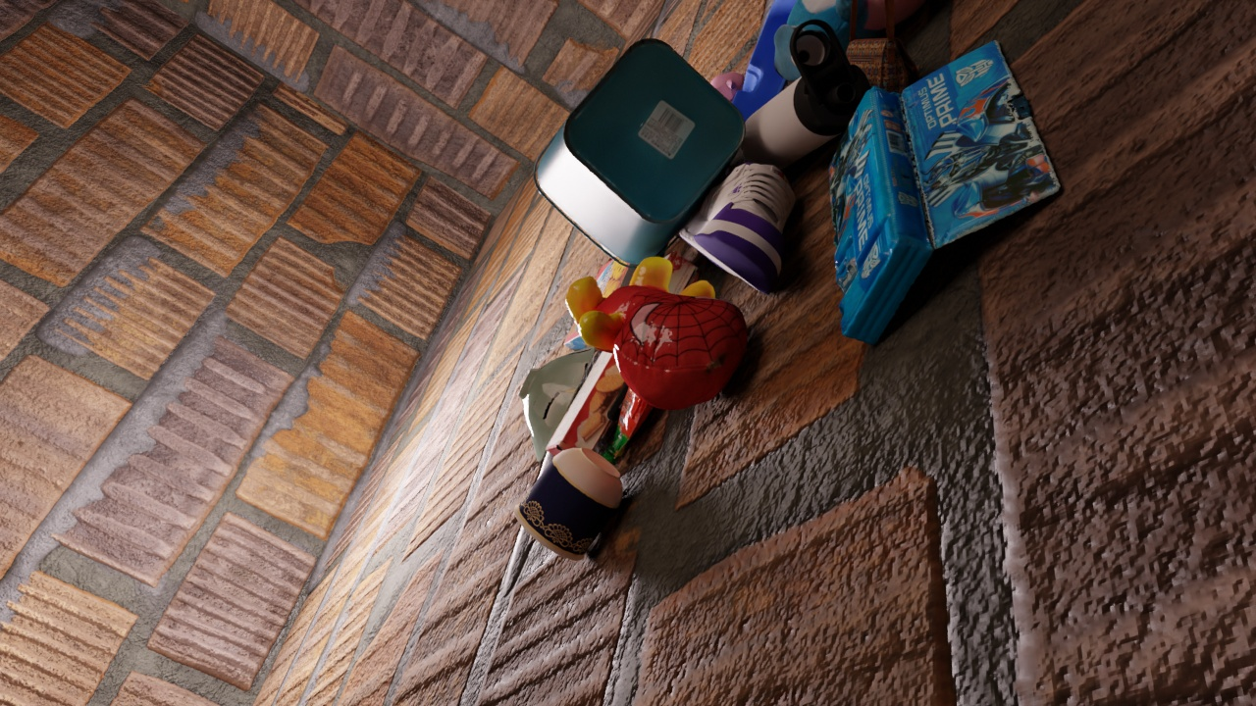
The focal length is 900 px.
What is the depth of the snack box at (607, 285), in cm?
127.9
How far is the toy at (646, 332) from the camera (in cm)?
86.3
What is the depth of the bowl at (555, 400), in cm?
118.6
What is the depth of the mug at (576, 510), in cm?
90.9
